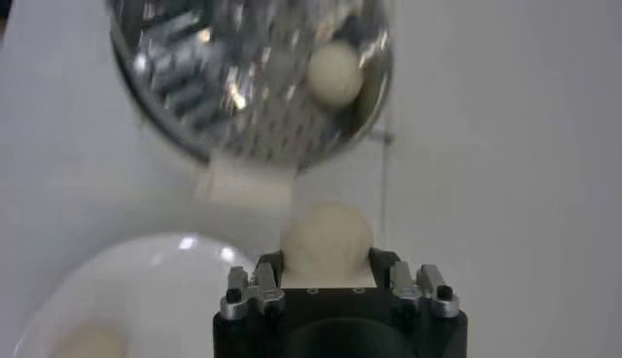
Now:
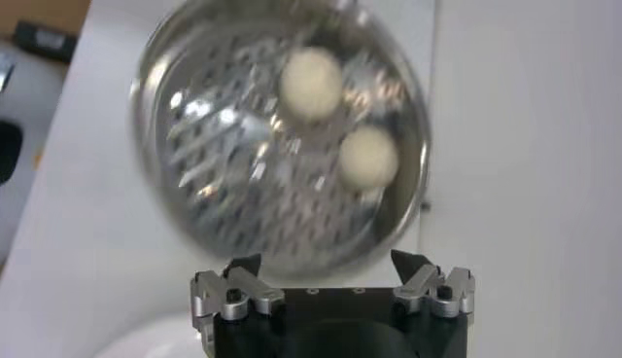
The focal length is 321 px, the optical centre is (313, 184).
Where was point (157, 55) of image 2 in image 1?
out of view
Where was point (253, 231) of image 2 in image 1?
[229, 135]
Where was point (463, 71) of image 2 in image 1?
[419, 13]
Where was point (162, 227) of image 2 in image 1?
[134, 152]
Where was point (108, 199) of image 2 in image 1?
[75, 123]
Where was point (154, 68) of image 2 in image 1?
out of view
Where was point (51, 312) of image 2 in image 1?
[21, 233]
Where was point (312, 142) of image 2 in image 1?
[282, 57]
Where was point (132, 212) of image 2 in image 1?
[102, 136]
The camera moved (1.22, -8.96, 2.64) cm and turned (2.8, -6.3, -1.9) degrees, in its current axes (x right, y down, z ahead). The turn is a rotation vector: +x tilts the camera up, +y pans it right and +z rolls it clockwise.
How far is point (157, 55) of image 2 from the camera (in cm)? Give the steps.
In image 1: out of view, so can't triangulate
Estimated depth: about 28.0 cm
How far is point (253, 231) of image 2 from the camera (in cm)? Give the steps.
In image 1: (229, 135)
Lens distortion: small
Without the rotation = (229, 135) rotated by (-2.8, 6.3, 1.9) degrees = (268, 150)
Parallax in y = 150 - 231 = -81 px
Pixels from centre = 150 - 184 = -34 px
Depth = (focal length * move down - pixels from centre * move ahead) / parallax = (321 * (-8.96) - (-34) * 2.64) / (-81) = (-2876.16 - (-89.76)) / (-81) = -2786.4 / (-81) = 34.4 cm
